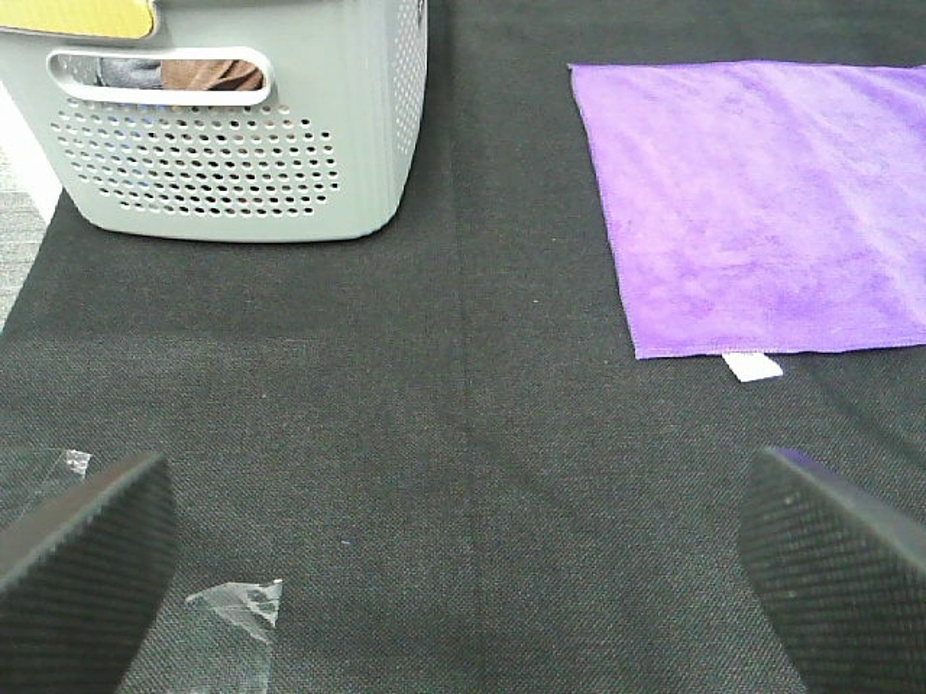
[request] In which lateral direction, left or right, does the tape scrap at (240,603) sit relative to the gripper? Return JSON.
[reply] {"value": "left"}
[request] how far is the tape scrap at (240,603) in front of gripper along the direction its pointing
(in inches) Round it. Return JSON.
[reply] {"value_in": 7}
[request] State the up/down offset of the tape scrap at (240,603) from the gripper's pointing line in the gripper's own frame. (in inches) Round it. Return JSON. Use signs: + is down.
[reply] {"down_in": 7}
